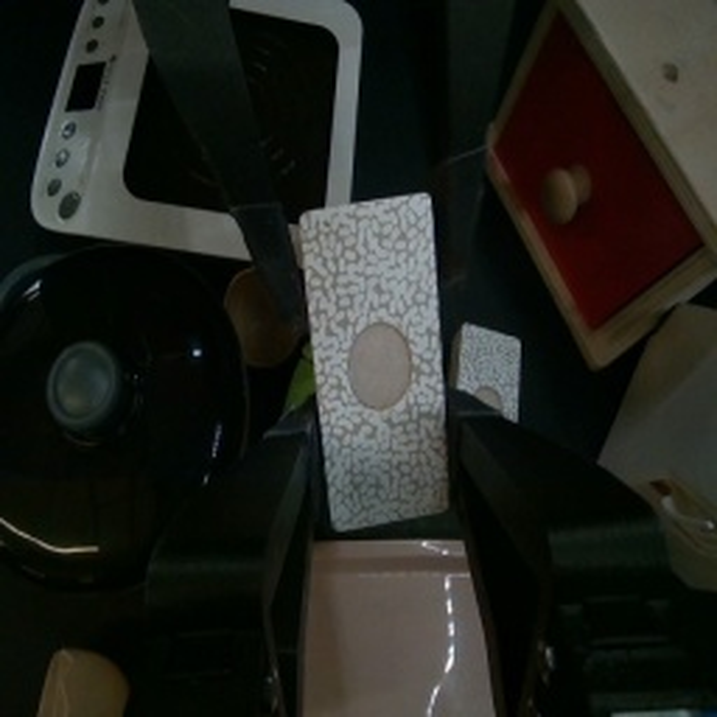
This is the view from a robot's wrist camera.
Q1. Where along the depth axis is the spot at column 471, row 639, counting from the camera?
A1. Around 200 millimetres.

